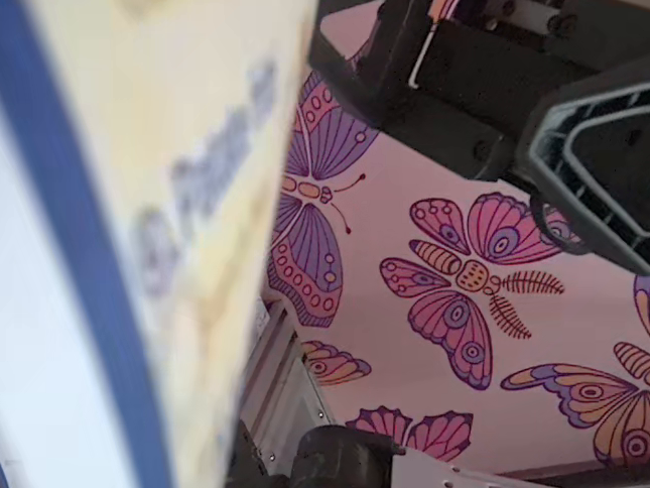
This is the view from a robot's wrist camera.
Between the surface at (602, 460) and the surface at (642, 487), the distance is 4 cm.
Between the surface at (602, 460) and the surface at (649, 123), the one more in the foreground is the surface at (649, 123).
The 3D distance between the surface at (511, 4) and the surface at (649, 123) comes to 9 cm.
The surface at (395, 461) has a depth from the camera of 50 cm.
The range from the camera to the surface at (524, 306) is 76 cm.
